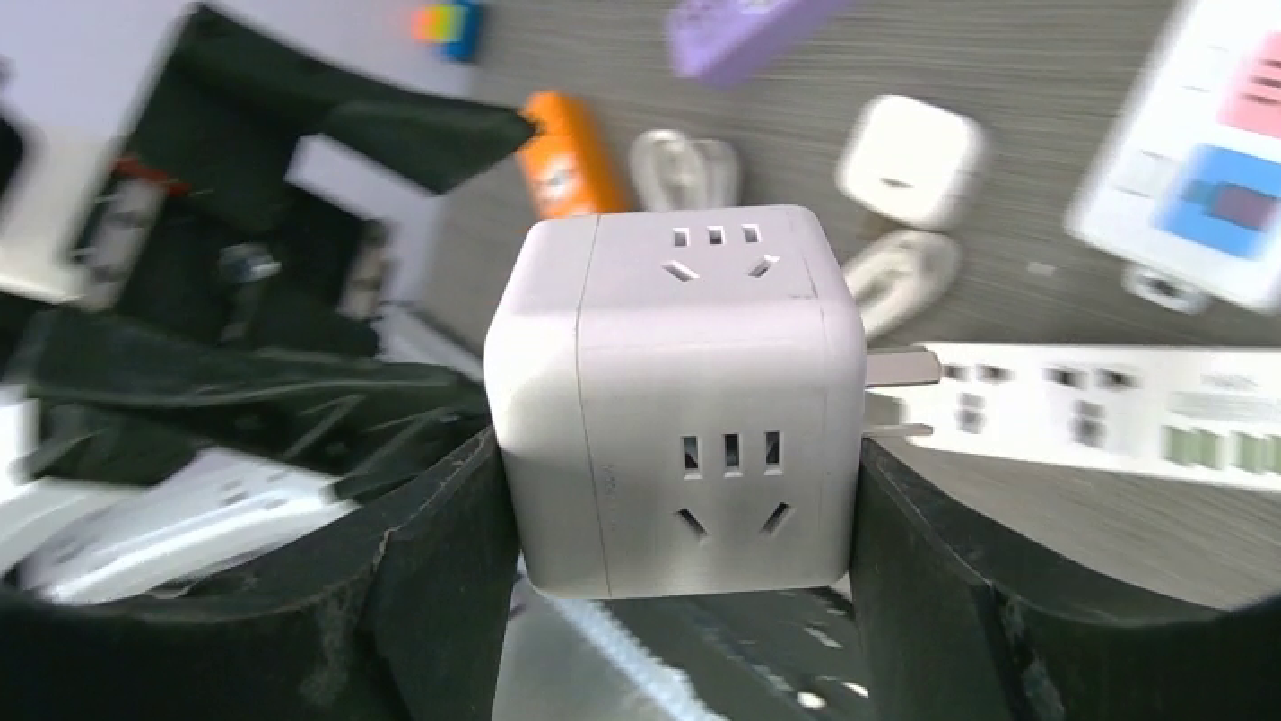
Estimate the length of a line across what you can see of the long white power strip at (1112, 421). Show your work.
Actual span ≈ 4.8 cm
Edge pixels: (1107, 470), (1121, 347)
Apparent span = √((1121 - 1107)² + (470 - 347)²) = 124 px
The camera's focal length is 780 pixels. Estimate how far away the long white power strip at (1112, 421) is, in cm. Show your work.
Distance from the camera = focal length × actual span / apparent span = 780 × 4.8 / 124 = 30.2 cm
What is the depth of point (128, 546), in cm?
47.7
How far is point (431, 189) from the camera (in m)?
0.31
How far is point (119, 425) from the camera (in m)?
0.23
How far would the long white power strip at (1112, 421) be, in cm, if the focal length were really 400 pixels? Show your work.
Distance from the camera = focal length × actual span / apparent span = 400 × 4.8 / 124 = 15.5 cm
